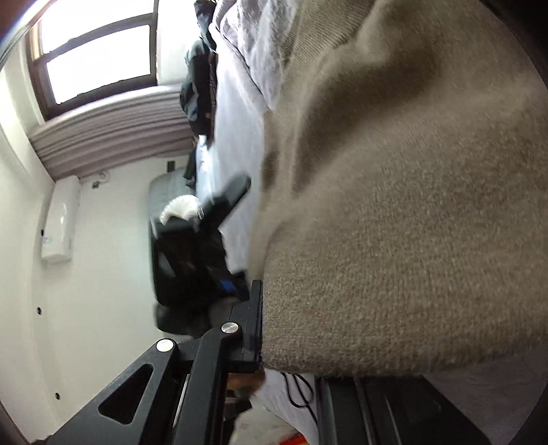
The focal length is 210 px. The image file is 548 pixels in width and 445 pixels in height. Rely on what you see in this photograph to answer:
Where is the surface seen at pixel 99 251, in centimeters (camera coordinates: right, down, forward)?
(-153.1, 16.4, 145.8)

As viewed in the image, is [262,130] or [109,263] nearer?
[262,130]

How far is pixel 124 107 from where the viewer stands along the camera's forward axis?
126.8cm

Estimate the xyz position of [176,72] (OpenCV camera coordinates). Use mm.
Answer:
(-768, -1337, 1250)

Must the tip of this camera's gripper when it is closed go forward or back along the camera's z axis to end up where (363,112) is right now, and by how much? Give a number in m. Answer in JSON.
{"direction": "back", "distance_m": 0.032}

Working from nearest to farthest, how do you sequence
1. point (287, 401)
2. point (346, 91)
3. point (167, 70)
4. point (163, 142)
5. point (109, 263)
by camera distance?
point (346, 91), point (287, 401), point (167, 70), point (109, 263), point (163, 142)

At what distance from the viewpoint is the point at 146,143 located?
5.806 ft

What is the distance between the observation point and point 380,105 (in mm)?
89

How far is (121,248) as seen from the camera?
154.3 centimetres

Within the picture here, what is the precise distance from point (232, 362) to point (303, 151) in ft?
0.42

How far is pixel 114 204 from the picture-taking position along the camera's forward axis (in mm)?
1681

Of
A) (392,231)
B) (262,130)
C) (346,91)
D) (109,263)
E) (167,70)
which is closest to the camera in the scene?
(392,231)

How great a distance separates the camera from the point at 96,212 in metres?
1.58

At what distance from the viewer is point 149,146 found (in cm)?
183.4

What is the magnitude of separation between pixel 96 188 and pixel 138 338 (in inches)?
62.66

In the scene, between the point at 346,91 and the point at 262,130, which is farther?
the point at 262,130

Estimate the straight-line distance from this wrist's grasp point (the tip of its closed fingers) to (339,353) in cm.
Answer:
7.3

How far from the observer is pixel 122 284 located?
55.71 inches

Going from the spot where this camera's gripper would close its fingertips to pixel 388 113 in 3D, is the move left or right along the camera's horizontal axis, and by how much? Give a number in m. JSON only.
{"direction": "right", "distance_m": 0.062}

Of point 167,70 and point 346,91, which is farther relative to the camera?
point 167,70

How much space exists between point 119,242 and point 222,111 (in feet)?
5.56

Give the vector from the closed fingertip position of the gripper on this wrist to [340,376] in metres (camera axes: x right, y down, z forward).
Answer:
(0.024, 0.014, -0.070)

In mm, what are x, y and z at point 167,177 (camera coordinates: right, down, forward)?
(-914, -500, 1706)

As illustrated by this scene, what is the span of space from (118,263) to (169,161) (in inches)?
48.36

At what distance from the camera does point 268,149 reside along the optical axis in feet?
0.67

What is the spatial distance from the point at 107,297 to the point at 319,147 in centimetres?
190.8
